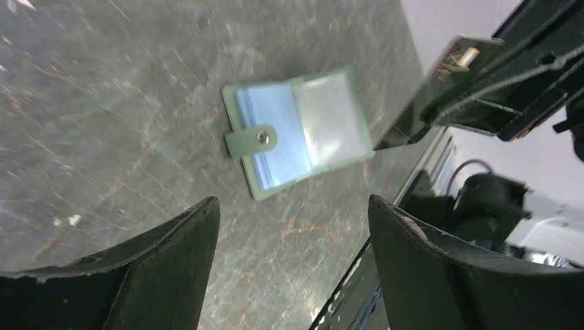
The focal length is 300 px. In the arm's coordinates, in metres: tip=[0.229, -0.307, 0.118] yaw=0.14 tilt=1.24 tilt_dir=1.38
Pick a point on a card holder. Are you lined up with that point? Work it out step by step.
Card holder: pixel (303, 127)
Spot straight below the gripper: (194, 214)
Offset right in the picture ≈ 0.108 m
Offset up in the picture ≈ 0.094 m
Picture right, in the arm's axes = (cos(yaw), sin(yaw)) = (cos(0.14), sin(0.14)) = (0.990, 0.140)
Picture up, in the arm's axes = (-sin(yaw), cos(yaw)) = (-0.140, 0.990)
Move = offset right × picture right + offset up × picture up = 0.108 × (0.990, 0.140) + 0.094 × (-0.140, 0.990) = (0.094, 0.108) m
Target = tip + move = (0.229, -0.307) + (0.094, 0.108) = (0.323, -0.199) m
Distance to move = √(0.094² + 0.108²) = 0.143 m
Lined up (within 0.02 m)? 0.143 ≥ 0.02, so no
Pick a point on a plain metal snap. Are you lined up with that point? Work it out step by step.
Plain metal snap: pixel (262, 137)
Spot straight below the gripper: (194, 214)
Offset right in the picture ≈ 0.043 m
Offset up in the picture ≈ 0.065 m
Picture right, in the arm's axes = (cos(yaw), sin(yaw)) = (cos(0.14), sin(0.14)) = (0.990, 0.140)
Picture up, in the arm's axes = (-sin(yaw), cos(yaw)) = (-0.140, 0.990)
Move = offset right × picture right + offset up × picture up = 0.043 × (0.990, 0.140) + 0.065 × (-0.140, 0.990) = (0.033, 0.070) m
Target = tip + move = (0.229, -0.307) + (0.033, 0.070) = (0.262, -0.237) m
Distance to move = √(0.033² + 0.070²) = 0.077 m
Lined up (within 0.02 m)? 0.077 ≥ 0.02, so no
